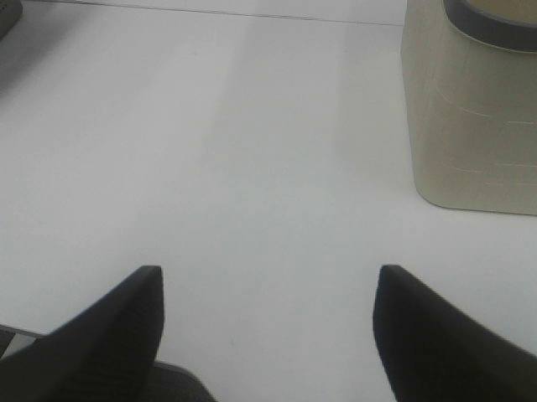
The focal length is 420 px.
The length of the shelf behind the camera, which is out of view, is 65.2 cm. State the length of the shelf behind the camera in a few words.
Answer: 65.2 cm
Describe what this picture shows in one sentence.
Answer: A mostly bare, pale tabletop is seen from above, with part of a beige container with a dark rim at the upper right and two dark gripper fingers at the bottom.
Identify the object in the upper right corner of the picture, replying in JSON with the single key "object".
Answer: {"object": "beige container with a dark rim"}
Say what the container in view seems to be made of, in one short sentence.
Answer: It seems to be made of plastic.
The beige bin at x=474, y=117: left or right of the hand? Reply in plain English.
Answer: To line up with the beige bin at x=474, y=117, the gripper must shift right.
